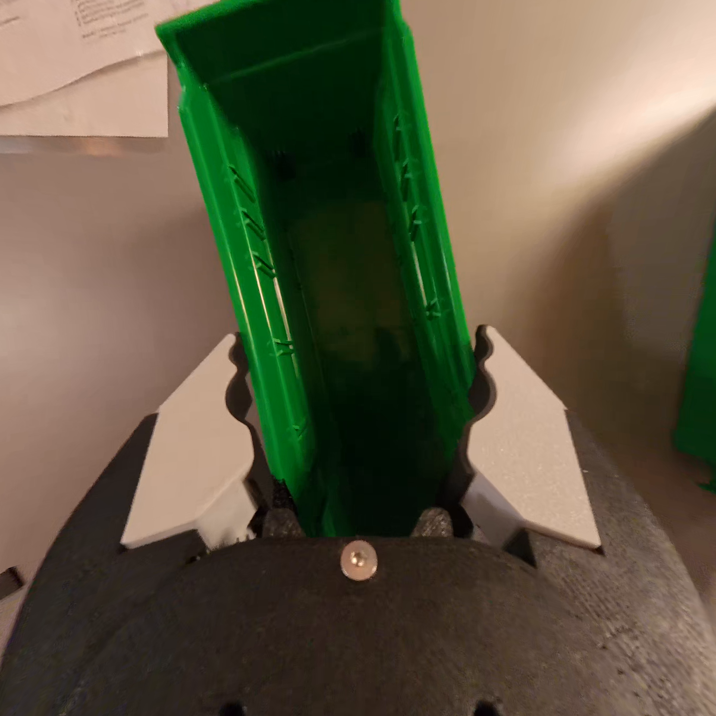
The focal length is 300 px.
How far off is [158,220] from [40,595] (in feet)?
0.838

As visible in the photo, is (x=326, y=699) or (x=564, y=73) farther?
(x=564, y=73)

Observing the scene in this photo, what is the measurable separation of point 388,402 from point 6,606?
0.355 m

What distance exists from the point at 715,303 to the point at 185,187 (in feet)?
1.285

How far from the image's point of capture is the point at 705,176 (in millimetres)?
217

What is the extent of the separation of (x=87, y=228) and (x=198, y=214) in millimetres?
89

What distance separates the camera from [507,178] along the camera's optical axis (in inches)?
8.76

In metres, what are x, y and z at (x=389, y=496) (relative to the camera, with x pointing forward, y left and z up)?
(0.219, -0.023, -0.101)

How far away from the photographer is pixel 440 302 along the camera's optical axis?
0.467ft

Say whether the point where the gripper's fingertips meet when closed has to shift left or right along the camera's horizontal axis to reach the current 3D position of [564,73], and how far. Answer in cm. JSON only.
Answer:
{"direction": "right", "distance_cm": 15.0}

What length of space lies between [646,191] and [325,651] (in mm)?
322

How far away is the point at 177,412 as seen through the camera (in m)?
0.085

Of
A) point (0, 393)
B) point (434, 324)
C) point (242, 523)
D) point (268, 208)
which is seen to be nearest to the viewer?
point (242, 523)

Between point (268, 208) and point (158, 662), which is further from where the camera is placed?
point (268, 208)

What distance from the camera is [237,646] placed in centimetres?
4.2

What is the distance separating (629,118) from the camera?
0.218m

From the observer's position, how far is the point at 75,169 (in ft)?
0.766

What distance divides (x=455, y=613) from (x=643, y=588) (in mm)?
34

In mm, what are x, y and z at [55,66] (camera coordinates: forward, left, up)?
(229, 231, 222)

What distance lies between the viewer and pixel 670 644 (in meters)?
0.045

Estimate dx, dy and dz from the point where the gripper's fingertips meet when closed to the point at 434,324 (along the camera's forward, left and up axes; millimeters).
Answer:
(6, -40, 1)

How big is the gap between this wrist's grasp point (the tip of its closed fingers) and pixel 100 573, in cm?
12.2

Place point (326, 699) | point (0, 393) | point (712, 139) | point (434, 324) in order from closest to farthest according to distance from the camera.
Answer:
point (326, 699) < point (434, 324) < point (712, 139) < point (0, 393)

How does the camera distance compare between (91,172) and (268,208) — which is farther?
(91,172)

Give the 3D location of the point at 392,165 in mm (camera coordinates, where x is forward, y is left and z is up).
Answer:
(175, -20, 112)

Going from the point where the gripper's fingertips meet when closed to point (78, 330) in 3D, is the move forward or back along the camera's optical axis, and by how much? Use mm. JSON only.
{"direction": "forward", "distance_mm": 85}

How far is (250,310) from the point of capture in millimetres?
133
